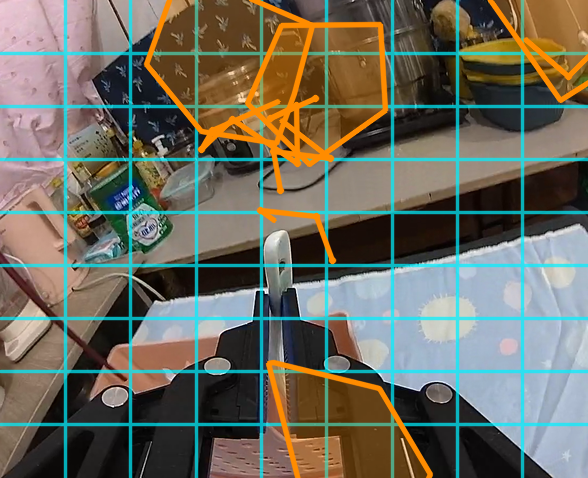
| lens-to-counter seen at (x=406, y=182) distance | 51.2 centimeters |
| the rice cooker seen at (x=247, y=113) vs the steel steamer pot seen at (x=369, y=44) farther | The rice cooker |
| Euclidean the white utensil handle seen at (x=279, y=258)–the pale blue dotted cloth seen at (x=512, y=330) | 28.0 centimeters |
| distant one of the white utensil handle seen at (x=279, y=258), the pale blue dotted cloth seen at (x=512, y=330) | The pale blue dotted cloth |
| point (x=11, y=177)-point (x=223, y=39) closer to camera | Point (x=11, y=177) |
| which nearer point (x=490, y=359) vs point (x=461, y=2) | Point (x=490, y=359) |
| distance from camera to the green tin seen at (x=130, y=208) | 63.7 centimeters |
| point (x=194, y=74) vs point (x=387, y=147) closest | Point (x=387, y=147) |
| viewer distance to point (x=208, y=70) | 94.5 centimeters |
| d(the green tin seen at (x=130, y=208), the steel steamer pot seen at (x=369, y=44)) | 58.6 centimeters |
